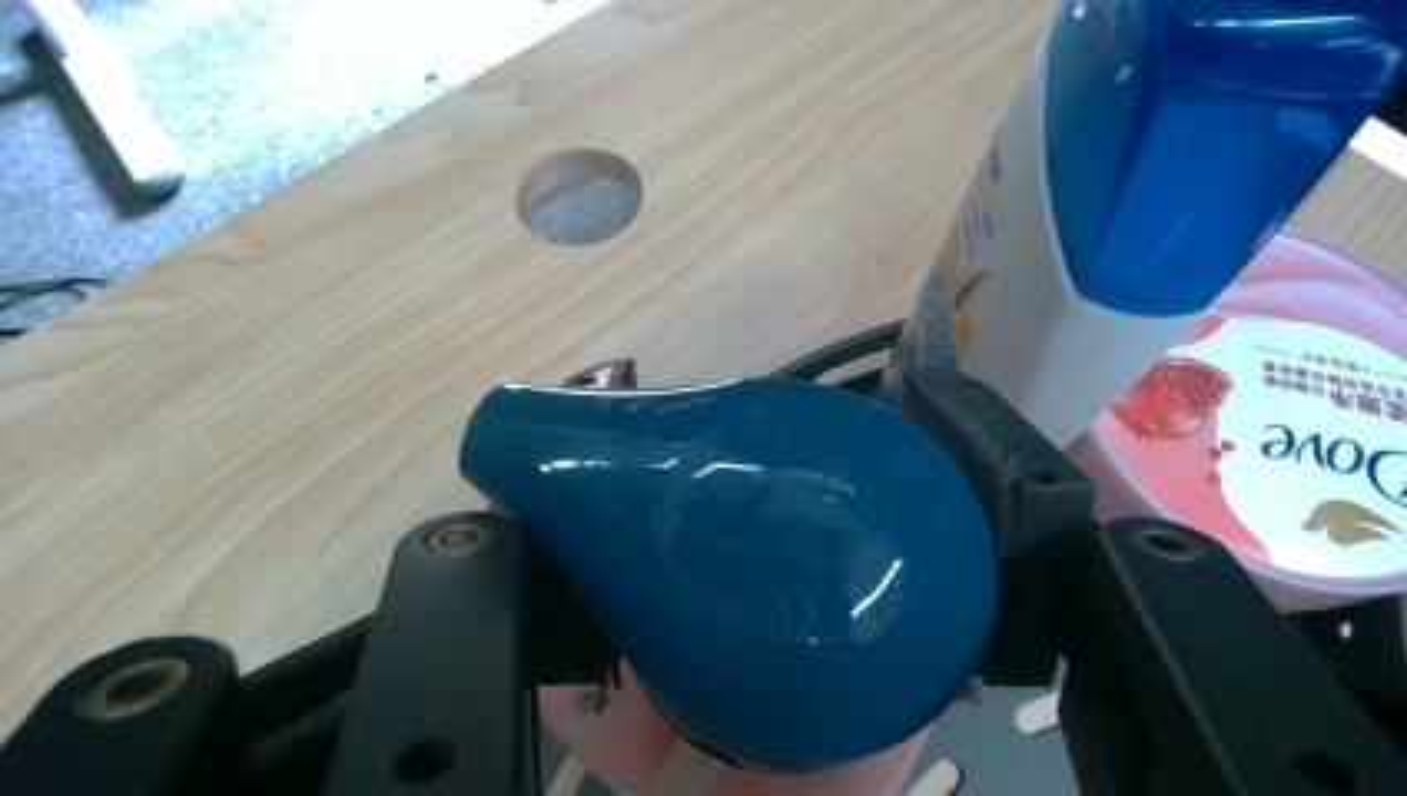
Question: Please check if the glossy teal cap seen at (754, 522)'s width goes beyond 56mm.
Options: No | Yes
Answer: No

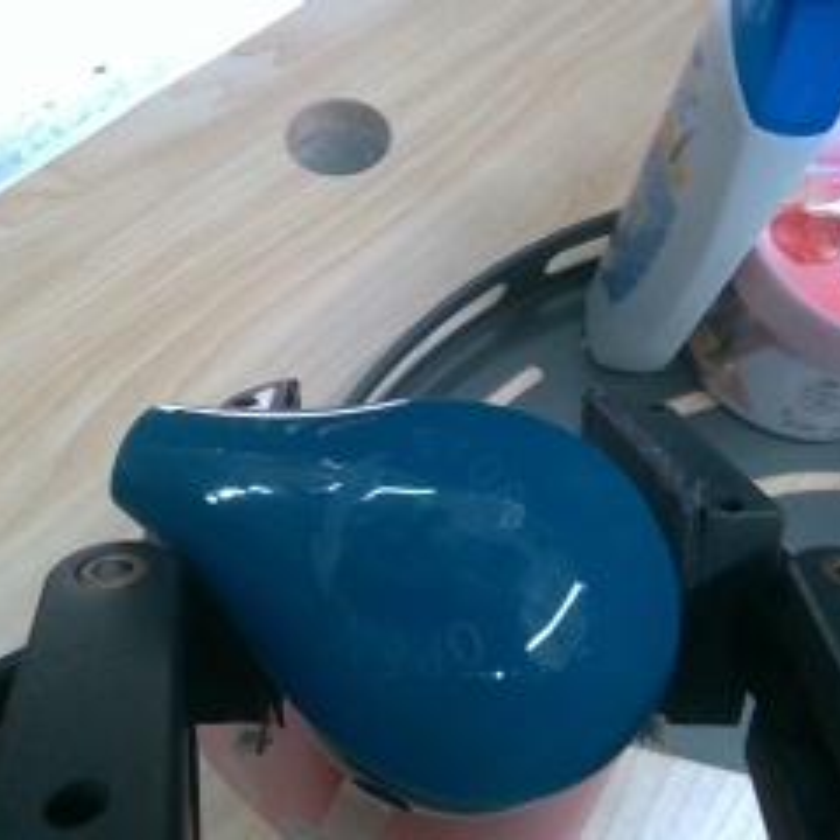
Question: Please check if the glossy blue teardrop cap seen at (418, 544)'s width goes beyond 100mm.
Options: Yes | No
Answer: No

